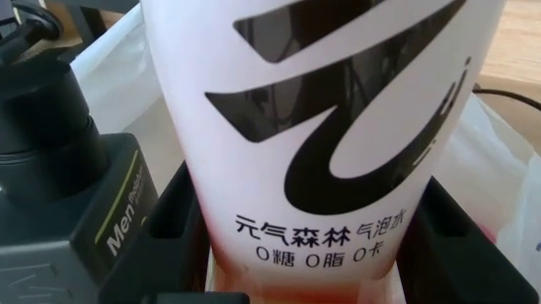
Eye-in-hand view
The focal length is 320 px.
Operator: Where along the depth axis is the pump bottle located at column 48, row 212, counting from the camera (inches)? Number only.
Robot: 3.9
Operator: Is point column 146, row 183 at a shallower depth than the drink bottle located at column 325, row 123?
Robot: no
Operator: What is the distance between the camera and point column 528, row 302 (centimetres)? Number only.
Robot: 6.4
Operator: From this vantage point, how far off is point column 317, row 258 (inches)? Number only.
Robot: 3.0
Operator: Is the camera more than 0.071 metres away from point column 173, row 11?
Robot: no
